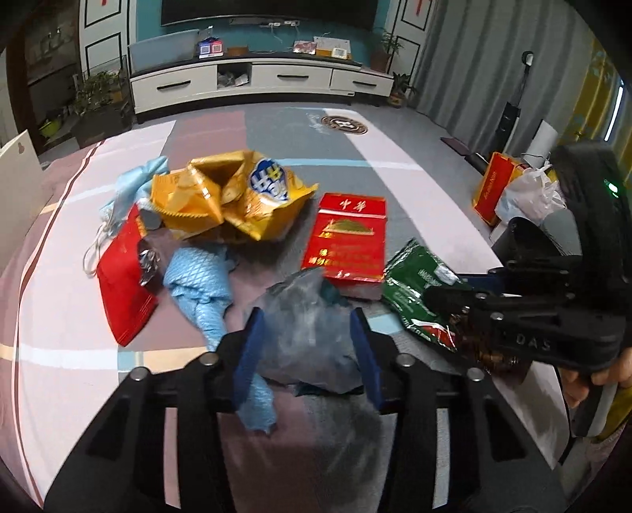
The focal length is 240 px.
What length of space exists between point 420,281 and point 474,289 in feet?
0.146

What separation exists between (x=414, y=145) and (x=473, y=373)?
5.631 ft

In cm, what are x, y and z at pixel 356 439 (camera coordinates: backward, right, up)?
(-11.5, 3.1, -11.4)

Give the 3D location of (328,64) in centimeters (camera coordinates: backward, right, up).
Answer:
(-140.4, 16.2, 141.3)

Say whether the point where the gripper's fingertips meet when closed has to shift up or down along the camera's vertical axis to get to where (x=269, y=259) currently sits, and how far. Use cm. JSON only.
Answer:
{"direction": "up", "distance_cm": 3.0}

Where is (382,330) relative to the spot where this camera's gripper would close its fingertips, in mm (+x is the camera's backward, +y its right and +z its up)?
(-33, 55, -21)

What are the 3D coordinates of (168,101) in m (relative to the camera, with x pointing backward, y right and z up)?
(-1.212, -0.941, 1.035)

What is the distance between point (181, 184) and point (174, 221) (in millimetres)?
22

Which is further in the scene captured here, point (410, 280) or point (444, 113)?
point (444, 113)

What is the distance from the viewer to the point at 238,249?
0.613 ft

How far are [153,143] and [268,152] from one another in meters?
0.188

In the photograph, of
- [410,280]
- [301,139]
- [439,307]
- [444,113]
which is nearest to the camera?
[439,307]

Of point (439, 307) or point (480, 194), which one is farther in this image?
point (480, 194)

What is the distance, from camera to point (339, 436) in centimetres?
11.5

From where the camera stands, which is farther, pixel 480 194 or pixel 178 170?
pixel 480 194

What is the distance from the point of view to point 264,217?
0.440ft

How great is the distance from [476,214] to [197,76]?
1882mm

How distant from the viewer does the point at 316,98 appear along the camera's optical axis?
64.32 inches

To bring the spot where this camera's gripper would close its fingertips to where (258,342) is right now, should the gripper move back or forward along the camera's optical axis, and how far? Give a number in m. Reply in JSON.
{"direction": "back", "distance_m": 0.030}

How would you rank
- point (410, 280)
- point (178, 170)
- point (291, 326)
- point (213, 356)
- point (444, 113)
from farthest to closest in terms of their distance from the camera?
1. point (444, 113)
2. point (178, 170)
3. point (410, 280)
4. point (291, 326)
5. point (213, 356)

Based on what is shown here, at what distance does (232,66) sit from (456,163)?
5.595ft

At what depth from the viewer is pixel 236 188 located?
0.447 feet

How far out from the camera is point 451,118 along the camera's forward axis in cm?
179.5

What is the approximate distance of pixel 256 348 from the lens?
0.314ft

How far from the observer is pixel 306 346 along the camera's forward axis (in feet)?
0.356

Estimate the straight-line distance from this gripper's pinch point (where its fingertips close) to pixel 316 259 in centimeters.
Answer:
4.6

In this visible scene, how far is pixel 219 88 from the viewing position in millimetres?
1315
